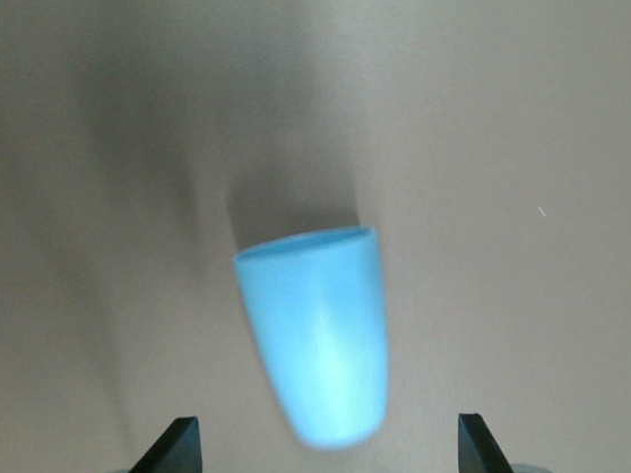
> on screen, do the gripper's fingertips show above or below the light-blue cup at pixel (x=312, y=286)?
below
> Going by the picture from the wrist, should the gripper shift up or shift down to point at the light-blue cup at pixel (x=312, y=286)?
up
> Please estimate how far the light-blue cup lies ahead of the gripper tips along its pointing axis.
about 4.1 centimeters
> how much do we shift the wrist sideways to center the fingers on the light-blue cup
1.0 centimeters left
